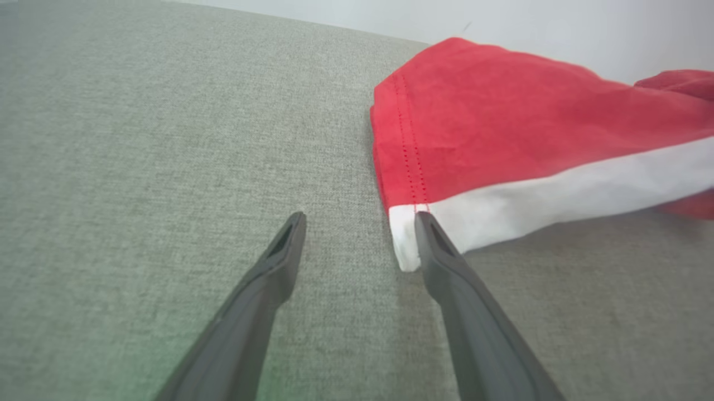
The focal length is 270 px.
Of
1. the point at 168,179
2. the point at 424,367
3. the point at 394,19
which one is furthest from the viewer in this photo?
the point at 394,19

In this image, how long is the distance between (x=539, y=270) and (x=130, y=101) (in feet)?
0.733

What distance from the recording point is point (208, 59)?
179 millimetres

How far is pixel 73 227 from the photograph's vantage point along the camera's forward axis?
0.316 feet

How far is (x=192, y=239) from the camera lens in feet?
0.333

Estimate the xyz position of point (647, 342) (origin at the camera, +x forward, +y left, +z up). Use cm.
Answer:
(11.0, -12.7, -5.7)

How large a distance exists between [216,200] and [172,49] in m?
0.147

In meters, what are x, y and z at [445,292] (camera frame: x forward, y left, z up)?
(0.077, -0.025, -0.023)

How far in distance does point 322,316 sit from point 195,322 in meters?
0.042

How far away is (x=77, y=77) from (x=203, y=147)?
0.105m

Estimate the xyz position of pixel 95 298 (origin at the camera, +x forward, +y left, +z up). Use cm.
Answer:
(8.5, 8.8, -2.9)

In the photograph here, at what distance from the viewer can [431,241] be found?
0.287 ft

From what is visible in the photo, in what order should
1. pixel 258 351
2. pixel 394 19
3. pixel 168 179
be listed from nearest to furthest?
1. pixel 258 351
2. pixel 168 179
3. pixel 394 19

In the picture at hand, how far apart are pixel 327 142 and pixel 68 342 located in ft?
0.413

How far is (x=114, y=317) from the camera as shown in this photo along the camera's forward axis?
0.084 meters

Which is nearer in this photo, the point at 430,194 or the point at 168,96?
the point at 430,194

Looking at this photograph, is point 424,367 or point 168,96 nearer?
point 424,367

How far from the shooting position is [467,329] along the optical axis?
0.064 metres

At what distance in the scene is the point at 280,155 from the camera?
0.435 feet

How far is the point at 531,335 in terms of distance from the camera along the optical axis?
10.3 centimetres

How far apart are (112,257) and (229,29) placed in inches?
8.65

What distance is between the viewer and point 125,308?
0.281 feet

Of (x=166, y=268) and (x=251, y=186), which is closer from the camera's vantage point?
(x=166, y=268)
